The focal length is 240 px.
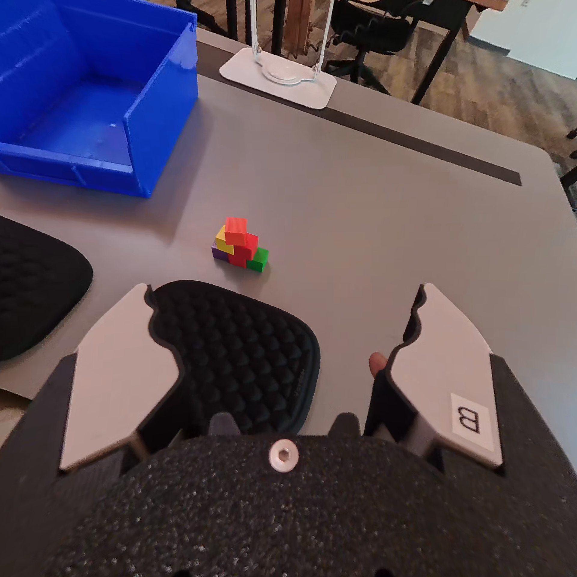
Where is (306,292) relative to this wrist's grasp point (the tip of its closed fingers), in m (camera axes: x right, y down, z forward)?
(0.023, 0.013, 0.142)

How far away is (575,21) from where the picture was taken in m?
2.742

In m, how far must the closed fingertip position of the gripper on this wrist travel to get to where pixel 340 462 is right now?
0.106

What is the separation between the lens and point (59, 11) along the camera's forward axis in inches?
13.96

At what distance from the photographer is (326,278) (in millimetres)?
301

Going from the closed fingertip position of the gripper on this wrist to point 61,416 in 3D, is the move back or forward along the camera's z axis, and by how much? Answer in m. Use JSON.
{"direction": "back", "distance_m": 0.085}

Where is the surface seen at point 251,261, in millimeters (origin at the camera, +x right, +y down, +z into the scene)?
(-42, -30, 274)

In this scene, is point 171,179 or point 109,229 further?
point 171,179

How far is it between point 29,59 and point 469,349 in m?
0.575

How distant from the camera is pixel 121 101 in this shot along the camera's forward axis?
1.282 ft

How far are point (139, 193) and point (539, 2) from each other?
4.979 meters

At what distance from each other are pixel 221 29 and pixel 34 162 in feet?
8.716

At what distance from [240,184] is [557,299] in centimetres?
48.2

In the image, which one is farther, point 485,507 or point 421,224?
point 421,224

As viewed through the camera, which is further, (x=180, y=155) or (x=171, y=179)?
(x=180, y=155)

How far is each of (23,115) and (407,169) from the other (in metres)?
0.580

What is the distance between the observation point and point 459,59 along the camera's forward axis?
2.818 metres

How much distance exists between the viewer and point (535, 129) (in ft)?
7.405

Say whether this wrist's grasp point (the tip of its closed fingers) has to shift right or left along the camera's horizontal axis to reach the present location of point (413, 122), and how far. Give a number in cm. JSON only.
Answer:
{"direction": "right", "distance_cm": 27.2}

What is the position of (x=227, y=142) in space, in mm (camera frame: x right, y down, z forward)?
(-99, -236, 390)

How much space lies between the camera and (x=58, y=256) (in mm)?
243

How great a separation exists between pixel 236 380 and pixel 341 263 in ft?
0.628

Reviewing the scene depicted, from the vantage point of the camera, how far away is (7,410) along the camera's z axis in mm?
190

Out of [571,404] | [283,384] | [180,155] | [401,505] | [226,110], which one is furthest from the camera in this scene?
[226,110]

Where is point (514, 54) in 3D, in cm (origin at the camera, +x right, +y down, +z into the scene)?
(288.8, -298.8, 308.8)

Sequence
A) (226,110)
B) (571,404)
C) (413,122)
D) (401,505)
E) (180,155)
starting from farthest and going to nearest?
(413,122) > (226,110) > (180,155) > (571,404) > (401,505)

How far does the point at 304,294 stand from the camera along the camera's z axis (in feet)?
0.935
